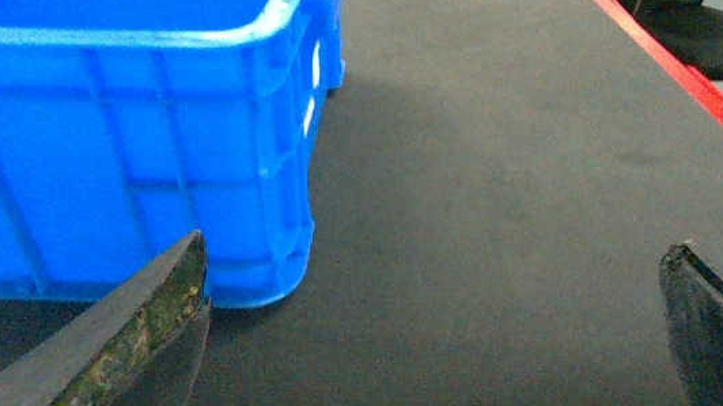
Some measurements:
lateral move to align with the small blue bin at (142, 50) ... 11.0 centimetres to the left
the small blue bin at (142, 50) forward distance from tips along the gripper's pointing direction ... 13.1 centimetres
